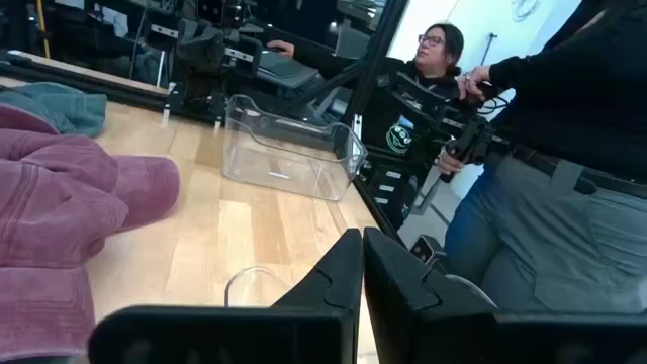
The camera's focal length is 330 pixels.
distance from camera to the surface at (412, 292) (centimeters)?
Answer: 6.3
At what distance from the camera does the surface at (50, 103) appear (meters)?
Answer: 0.448
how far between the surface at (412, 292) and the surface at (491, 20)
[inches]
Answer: 153.7
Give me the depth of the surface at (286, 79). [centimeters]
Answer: 112.7
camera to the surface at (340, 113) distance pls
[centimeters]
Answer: 87.7
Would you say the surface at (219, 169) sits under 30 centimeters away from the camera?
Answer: no
